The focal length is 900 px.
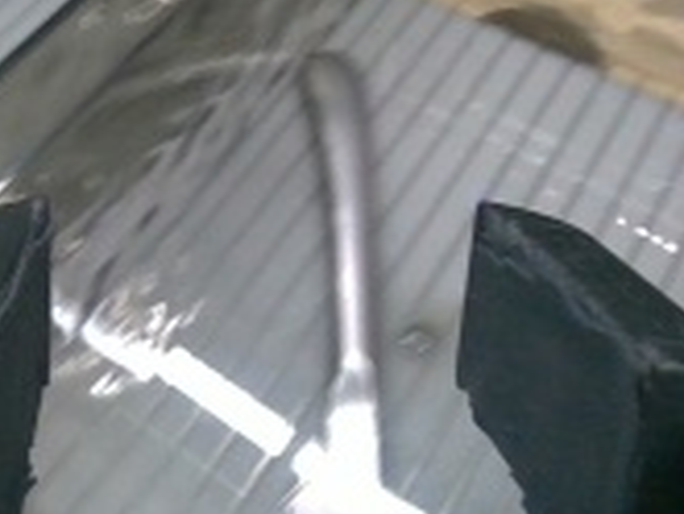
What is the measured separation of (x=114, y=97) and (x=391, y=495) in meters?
0.118

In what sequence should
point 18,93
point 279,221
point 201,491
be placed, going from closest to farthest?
point 18,93 < point 201,491 < point 279,221

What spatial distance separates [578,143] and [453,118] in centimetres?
3.6

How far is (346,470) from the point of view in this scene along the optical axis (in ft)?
0.730

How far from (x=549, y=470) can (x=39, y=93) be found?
0.482 ft

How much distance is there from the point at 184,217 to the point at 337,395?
66 mm

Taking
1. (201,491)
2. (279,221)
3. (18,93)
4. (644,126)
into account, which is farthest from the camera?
(644,126)

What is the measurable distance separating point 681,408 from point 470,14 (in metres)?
0.249

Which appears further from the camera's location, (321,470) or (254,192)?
(254,192)

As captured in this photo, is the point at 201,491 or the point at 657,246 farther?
the point at 657,246

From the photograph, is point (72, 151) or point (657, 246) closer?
point (72, 151)

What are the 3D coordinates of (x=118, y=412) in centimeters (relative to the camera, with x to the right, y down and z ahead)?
(-5.6, 3.9, 22.3)

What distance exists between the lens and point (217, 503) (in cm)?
21.5

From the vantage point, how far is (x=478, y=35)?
0.299 m

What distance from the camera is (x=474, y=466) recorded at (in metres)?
0.227

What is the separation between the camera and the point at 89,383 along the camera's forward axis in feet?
0.741

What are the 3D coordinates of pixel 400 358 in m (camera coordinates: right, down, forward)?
(0.014, 0.026, 0.240)

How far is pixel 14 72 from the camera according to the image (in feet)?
0.597

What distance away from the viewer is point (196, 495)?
21.5cm

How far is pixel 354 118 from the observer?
277 mm

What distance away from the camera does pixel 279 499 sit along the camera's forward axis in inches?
8.55

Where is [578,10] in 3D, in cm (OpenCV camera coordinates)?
(7.1, -7.7, 29.2)

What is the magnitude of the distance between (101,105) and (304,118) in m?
0.074
